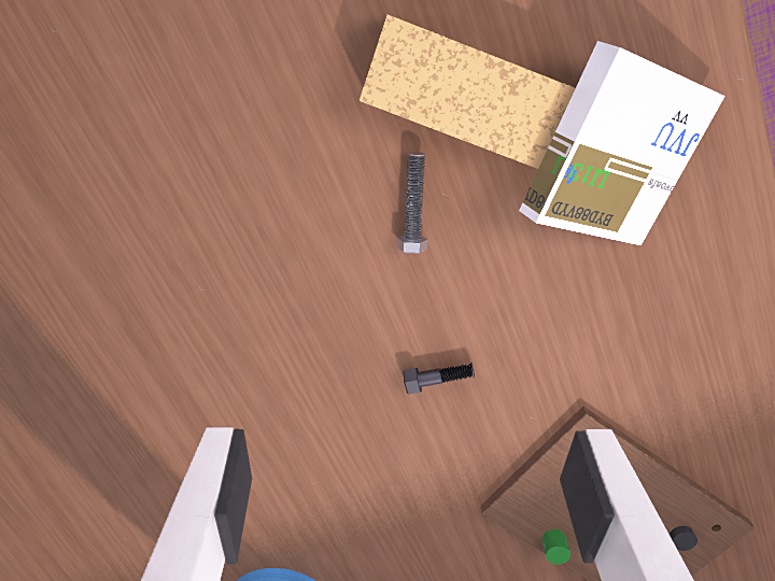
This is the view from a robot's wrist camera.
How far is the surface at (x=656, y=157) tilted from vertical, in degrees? 60
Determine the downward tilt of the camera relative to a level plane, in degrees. 67
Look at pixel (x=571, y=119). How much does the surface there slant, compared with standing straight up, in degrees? 30
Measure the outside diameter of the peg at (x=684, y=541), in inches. 0.6
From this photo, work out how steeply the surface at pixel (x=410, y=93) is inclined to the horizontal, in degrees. 0
